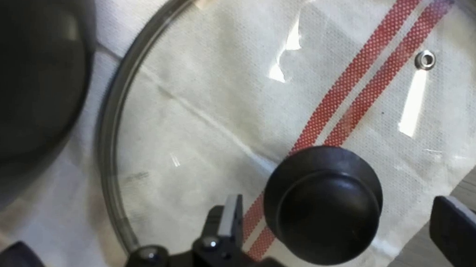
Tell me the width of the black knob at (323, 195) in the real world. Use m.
It measures about 0.06 m.

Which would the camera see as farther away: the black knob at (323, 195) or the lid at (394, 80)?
The lid is the farther one.

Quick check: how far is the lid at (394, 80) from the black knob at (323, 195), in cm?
Best guess: 8 cm.

